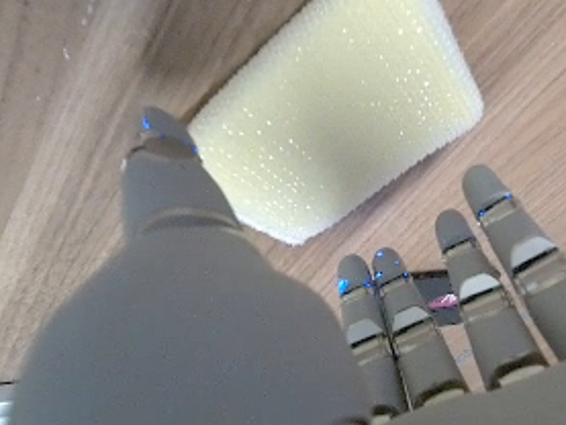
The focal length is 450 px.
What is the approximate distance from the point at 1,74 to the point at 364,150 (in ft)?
0.368

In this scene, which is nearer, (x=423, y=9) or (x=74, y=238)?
(x=423, y=9)

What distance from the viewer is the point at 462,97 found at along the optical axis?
16.1 cm

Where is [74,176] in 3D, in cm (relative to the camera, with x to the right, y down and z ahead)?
(-7.2, -1.0, 18.8)

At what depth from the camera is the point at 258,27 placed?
0.516ft

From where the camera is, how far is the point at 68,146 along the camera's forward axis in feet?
0.588

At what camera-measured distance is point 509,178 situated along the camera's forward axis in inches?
8.88

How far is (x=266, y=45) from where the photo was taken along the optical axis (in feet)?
0.519

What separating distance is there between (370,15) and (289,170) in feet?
0.192

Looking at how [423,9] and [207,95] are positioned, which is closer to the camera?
[423,9]

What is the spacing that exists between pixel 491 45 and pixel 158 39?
11.7 cm

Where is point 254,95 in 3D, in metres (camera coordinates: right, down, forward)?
(-0.007, -0.034, 0.159)

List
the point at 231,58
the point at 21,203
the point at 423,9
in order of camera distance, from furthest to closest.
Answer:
the point at 21,203, the point at 231,58, the point at 423,9

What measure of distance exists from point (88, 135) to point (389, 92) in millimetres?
103

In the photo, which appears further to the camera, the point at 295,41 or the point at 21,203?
the point at 21,203

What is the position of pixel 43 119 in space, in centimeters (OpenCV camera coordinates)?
(-7.3, -2.6, 17.1)

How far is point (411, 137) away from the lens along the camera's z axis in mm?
172

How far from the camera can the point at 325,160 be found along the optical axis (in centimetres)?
17.6

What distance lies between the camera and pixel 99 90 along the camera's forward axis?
167mm

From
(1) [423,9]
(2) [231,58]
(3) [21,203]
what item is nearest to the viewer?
(1) [423,9]

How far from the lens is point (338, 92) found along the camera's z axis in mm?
156

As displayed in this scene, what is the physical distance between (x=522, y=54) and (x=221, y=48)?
0.375 feet

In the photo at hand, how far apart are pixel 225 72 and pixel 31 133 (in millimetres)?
65
